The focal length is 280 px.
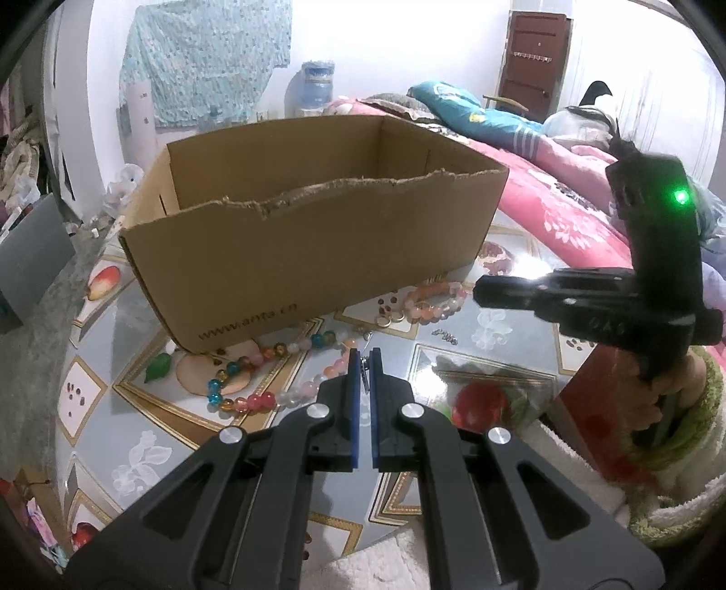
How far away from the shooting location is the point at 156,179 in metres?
0.17

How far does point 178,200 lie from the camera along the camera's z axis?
27.7 cm

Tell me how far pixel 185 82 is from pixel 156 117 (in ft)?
1.11

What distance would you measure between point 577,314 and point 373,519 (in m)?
0.16

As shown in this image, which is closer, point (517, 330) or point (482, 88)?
point (517, 330)

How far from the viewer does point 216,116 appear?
63.20 inches

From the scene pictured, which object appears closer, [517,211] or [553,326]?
[553,326]

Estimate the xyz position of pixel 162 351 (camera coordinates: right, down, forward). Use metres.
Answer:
(-0.162, 0.050, 0.176)

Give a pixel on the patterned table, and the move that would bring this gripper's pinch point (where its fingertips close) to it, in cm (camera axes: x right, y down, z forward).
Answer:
[494,363], offset (10.5, 2.6, 7.2)

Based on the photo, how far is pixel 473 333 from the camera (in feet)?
0.73

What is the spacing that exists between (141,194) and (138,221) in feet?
0.10

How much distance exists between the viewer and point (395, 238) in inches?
7.97

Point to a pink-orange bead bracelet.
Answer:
[430,304]

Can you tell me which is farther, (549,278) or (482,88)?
(482,88)

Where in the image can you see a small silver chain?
(444,336)

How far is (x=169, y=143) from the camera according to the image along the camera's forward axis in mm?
227

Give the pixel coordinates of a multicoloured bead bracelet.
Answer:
(254, 386)

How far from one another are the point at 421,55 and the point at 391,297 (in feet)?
8.93

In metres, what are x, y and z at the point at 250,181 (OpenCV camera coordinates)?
(-0.146, -0.137, 0.316)

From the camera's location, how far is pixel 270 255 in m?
0.16

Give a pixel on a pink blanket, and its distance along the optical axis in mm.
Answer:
(557, 200), 418 mm

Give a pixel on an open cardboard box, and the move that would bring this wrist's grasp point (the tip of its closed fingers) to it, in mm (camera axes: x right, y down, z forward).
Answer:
[317,245], offset (-29, -62, 39)

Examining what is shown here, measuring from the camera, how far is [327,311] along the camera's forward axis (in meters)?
0.22
